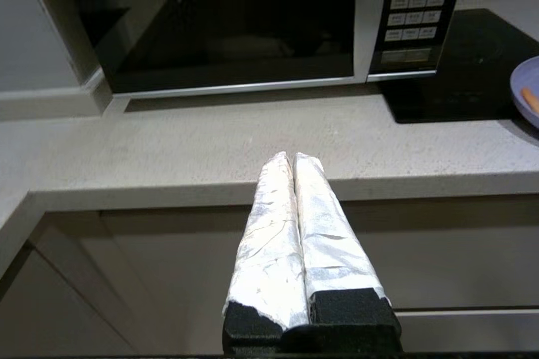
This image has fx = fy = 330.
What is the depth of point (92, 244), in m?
0.502
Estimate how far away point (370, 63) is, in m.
0.454
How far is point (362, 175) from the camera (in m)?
0.367
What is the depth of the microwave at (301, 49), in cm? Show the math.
True span ≈ 47.4 cm
Endpoints: (94, 49), (441, 49)
Span in pixels = 441 - 94 = 347 px
Distance = focal length × true span / span in pixels = 330 × 47.4 / 347 = 45.1 cm
